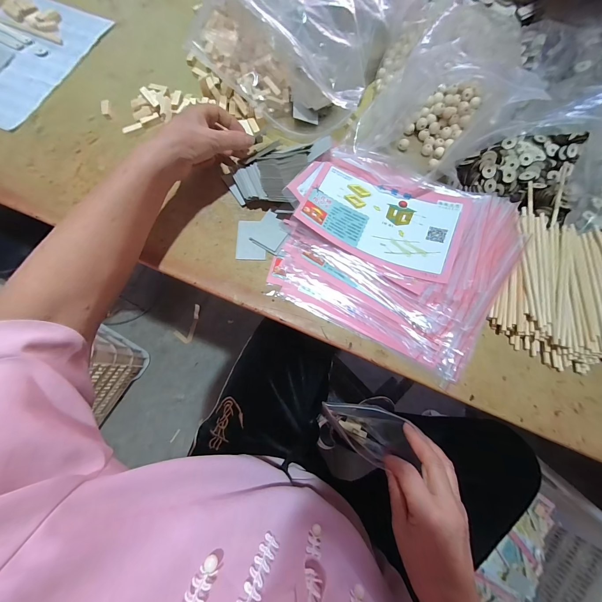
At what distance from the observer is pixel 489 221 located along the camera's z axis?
0.348 m

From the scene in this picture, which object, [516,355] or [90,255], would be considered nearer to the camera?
[90,255]

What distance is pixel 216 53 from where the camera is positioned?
1.452 feet

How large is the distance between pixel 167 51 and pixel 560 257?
0.702m

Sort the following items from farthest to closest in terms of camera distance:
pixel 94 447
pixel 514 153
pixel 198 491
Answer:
pixel 514 153 > pixel 198 491 > pixel 94 447

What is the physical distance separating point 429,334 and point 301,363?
206 millimetres

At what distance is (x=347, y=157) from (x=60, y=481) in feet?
1.519

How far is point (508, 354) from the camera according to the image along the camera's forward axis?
34.2 centimetres

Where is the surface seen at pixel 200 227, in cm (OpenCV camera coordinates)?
(-14.3, -10.6, 38.8)

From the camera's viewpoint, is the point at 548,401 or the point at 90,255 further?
the point at 548,401

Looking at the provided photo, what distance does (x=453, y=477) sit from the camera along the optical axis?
28.8 centimetres

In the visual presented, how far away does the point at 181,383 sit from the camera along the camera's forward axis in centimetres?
103.3

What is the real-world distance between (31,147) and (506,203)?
705 millimetres

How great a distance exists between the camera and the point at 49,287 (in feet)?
0.813

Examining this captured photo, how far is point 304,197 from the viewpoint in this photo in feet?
1.187

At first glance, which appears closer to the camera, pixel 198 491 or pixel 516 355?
pixel 198 491

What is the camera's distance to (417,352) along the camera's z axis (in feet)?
1.098

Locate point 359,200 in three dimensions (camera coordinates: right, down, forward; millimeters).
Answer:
(84, -144, 388)

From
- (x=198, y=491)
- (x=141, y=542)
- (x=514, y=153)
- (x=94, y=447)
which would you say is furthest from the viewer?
(x=514, y=153)

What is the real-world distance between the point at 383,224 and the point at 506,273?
16.3 centimetres

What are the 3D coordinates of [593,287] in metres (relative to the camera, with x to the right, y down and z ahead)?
(0.353, -0.016, 0.327)

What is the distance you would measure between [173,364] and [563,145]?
1203 mm

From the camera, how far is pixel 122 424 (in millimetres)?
977
